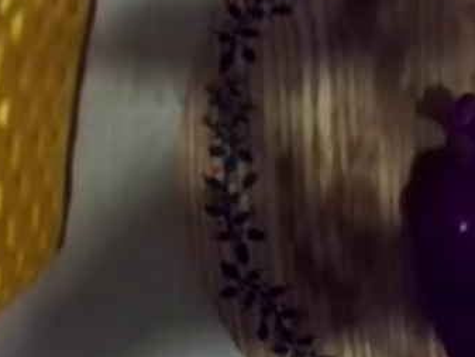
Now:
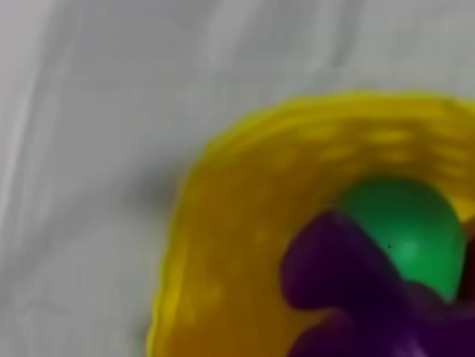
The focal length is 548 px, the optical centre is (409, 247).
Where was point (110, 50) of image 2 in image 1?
out of view
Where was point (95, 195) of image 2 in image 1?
out of view
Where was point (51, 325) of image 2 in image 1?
out of view
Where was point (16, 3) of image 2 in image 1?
out of view
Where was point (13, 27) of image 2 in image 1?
out of view
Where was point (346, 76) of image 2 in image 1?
out of view
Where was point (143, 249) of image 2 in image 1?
out of view
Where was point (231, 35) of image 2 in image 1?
out of view
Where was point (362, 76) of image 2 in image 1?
out of view
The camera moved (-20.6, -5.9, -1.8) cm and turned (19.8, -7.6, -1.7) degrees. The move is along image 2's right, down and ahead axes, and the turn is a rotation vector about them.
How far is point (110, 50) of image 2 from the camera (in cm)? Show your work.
Same point in image 1: out of view, so can't triangulate
Estimated depth: about 34.5 cm
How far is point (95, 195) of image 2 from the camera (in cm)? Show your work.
Same point in image 1: out of view, so can't triangulate
Estimated depth: about 33.3 cm
